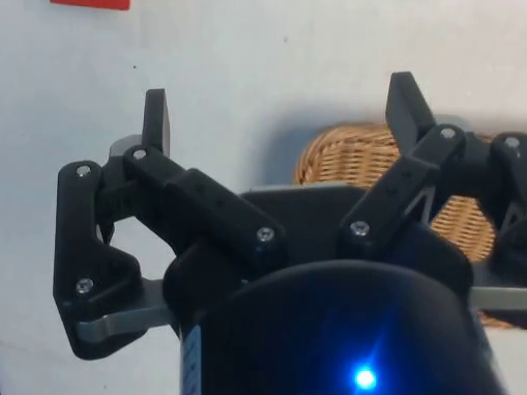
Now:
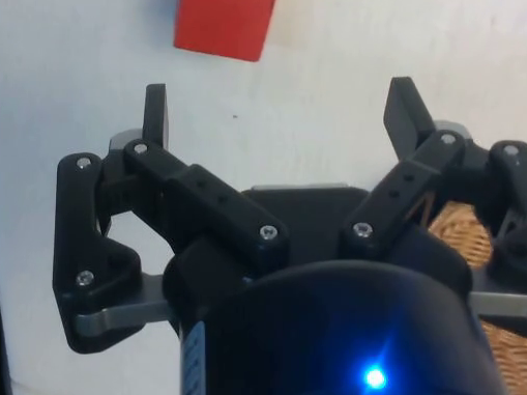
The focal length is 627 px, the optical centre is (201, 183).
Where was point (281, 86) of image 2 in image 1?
[170, 34]
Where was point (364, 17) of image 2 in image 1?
out of view
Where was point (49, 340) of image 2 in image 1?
[9, 293]
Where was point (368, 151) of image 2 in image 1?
[262, 89]
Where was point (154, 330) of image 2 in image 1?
hidden
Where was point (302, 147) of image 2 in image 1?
[202, 90]
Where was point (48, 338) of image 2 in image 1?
[7, 291]
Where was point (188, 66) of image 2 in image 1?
[83, 23]
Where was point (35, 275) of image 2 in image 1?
out of view
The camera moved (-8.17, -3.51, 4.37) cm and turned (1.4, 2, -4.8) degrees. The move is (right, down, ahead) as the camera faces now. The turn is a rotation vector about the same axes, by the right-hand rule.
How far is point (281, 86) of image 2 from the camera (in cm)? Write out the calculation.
In image 1: (170, 34)
Lens distortion: small
Without the rotation = (170, 34) rotated by (-1.4, -2, 4.8) degrees = (160, 47)
Shift in x = 160 − 281 = -121 px
Pixels from centre = 160 − 201 = -41 px
Depth = (focal length × move right − pixels from centre × move ahead) ÷ shift = (627 × (-8.17) − (-41) × 4.37) ÷ (-121) = (-5122.59 − (-179.17)) ÷ (-121) = -4943.42 ÷ (-121) = 40.9 cm
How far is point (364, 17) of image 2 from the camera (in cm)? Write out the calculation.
In image 1: out of view, so can't triangulate
Estimated depth ≈ 38.6 cm
